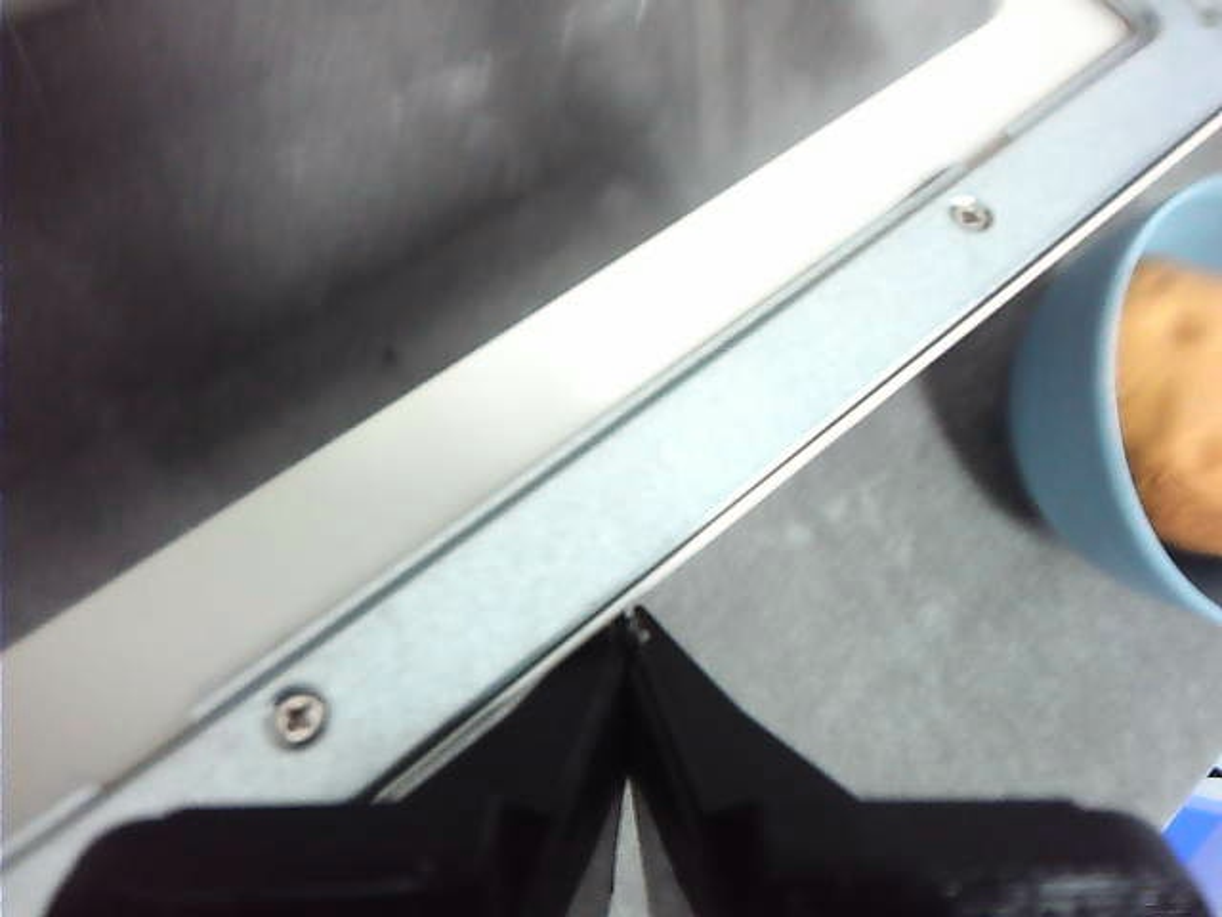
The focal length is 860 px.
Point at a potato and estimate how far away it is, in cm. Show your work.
Pixel: (1169, 362)
Endpoints: (1169, 260), (1169, 543)
Span in pixels = 543 - 260 = 283 px
Real span ~ 8.0 cm
Depth = focal length * real span / span in pixels = 860 * 8.0 / 283 = 24.3 cm
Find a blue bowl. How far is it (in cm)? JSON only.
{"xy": [1062, 383], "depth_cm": 23.2}
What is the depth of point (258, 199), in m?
0.207
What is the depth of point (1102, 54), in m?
0.154
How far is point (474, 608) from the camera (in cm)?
11.3
